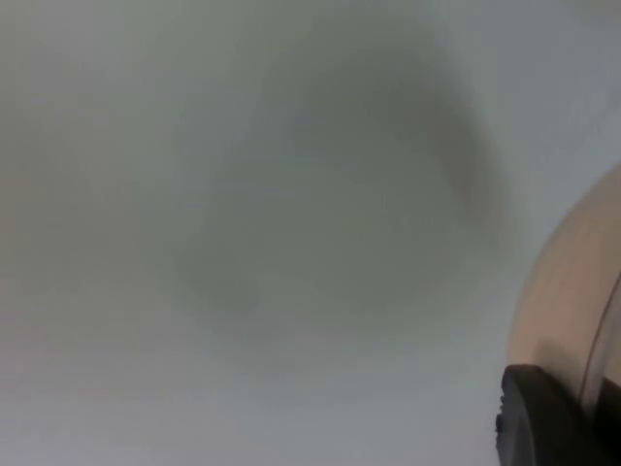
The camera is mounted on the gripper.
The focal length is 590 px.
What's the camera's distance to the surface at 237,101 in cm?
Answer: Its depth is about 24.7 cm.
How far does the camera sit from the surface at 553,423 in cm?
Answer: Close to 11.8 cm.
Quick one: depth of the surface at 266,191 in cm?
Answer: It's 25.2 cm away.
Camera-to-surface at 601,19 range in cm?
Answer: 28.1 cm, roughly.
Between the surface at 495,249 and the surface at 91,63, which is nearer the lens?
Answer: The surface at 91,63 sits closer.
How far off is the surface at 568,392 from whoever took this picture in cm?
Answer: 12.4 cm, roughly.
